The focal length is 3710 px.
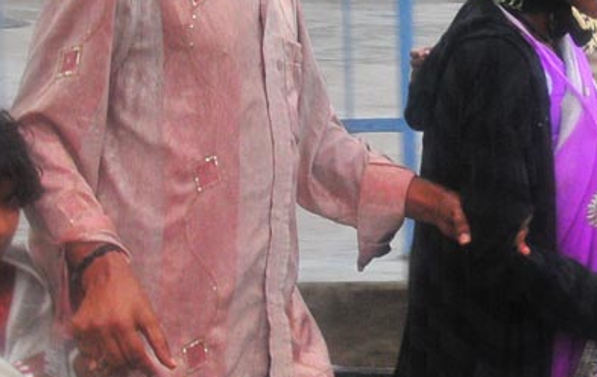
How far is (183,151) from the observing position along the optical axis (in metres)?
5.25

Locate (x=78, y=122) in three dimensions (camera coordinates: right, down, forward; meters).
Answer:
(-0.31, -0.09, 5.17)

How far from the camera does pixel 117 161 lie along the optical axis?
530 cm

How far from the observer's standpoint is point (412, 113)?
611cm

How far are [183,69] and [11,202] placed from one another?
340mm

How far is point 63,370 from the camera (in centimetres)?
514

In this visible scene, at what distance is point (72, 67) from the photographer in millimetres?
5148

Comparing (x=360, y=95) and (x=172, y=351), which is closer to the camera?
(x=172, y=351)

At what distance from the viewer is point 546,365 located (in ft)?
19.7

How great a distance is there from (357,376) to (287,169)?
5.00 metres

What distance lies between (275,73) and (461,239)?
0.50 meters

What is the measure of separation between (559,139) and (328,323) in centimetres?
457

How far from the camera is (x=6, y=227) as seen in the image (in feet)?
16.5

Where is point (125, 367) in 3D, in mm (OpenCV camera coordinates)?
(-228, 235, 4891)

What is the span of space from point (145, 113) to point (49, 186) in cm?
23

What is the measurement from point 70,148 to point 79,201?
0.18m

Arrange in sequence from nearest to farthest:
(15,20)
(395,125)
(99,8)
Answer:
(99,8) < (395,125) < (15,20)

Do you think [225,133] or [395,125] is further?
[395,125]

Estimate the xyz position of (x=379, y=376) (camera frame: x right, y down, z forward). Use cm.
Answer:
(23, 53, 1041)

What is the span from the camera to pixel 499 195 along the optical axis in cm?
567

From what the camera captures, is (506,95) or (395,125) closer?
(506,95)

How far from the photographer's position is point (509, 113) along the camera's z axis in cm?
572

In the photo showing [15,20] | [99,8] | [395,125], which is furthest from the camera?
[15,20]
